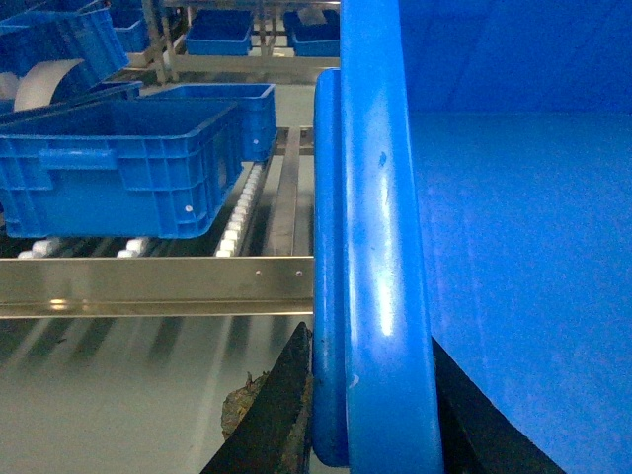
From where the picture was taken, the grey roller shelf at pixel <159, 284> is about 25 in away.
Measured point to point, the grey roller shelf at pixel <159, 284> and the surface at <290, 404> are 25 in apart.
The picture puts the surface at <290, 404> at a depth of 3 in.
